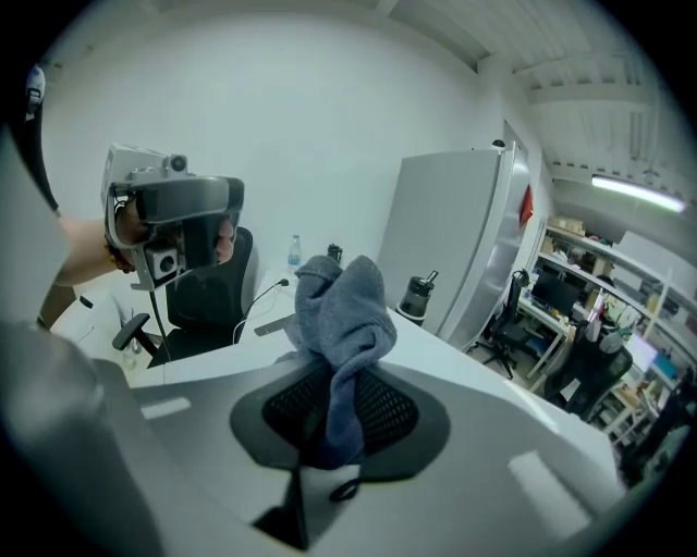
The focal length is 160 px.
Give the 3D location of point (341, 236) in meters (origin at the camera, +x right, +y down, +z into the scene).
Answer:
(-0.037, -0.228, 0.932)

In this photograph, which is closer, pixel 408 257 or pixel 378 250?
pixel 408 257

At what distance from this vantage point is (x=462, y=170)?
1.539 feet

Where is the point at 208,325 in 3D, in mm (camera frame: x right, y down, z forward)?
(-795, 286, 754)

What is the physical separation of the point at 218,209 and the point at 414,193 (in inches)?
31.32

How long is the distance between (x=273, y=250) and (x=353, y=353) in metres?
0.900

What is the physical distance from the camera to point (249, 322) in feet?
1.653

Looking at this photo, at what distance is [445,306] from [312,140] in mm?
979

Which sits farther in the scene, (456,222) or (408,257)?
(408,257)

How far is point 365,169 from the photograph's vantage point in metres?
0.807

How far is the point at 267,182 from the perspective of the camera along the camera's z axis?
0.719 m

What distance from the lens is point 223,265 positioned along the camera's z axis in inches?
27.96

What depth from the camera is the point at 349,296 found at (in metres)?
0.099

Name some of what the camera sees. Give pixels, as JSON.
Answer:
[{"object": "cloth", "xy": [343, 311]}]

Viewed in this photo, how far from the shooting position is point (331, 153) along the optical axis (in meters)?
0.736

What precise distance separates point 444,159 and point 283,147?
74.6 centimetres

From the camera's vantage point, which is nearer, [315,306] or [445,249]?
[315,306]

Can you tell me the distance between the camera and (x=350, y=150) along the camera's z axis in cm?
74.7
